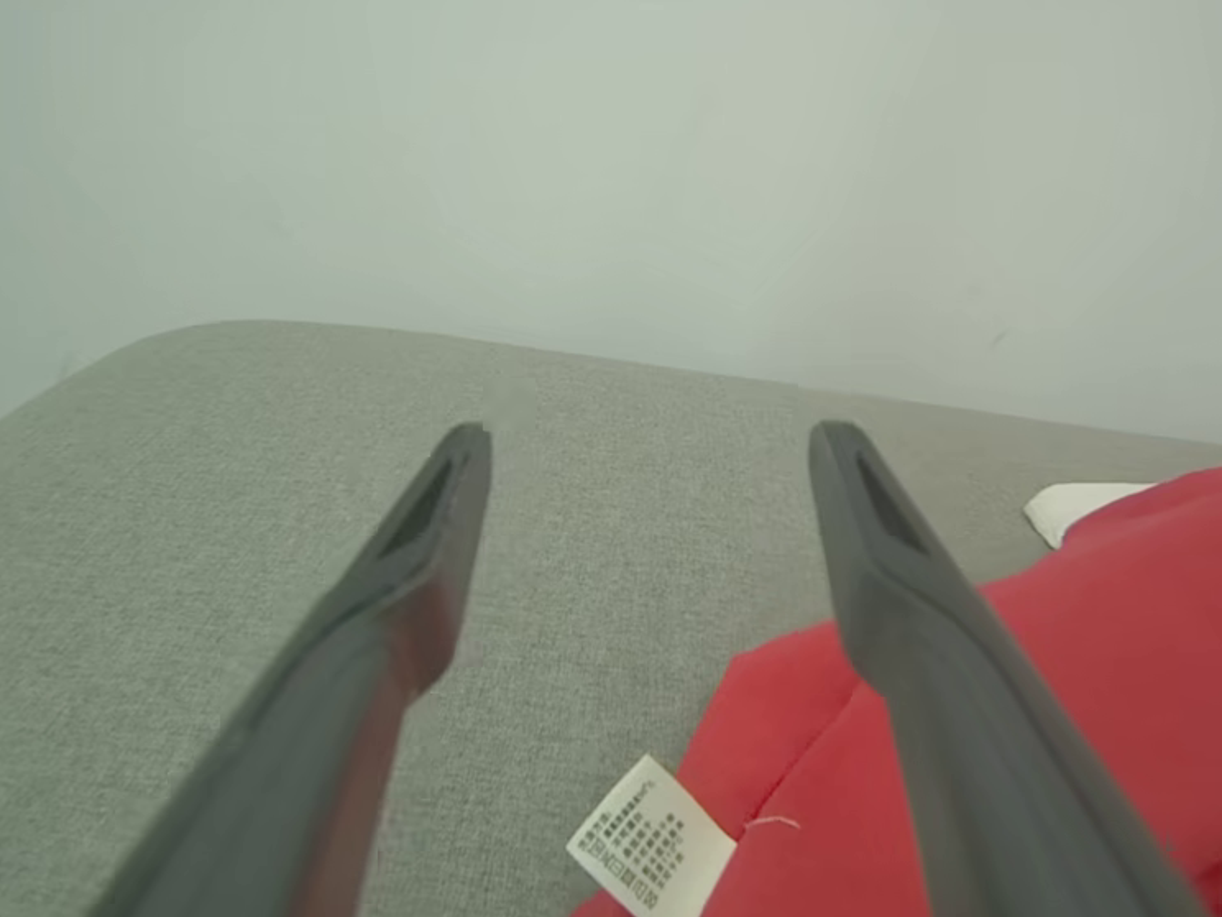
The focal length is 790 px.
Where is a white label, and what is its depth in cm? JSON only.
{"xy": [651, 848], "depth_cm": 18.0}
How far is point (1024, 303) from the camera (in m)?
0.618
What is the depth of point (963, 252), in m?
0.602
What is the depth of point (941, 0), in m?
0.531
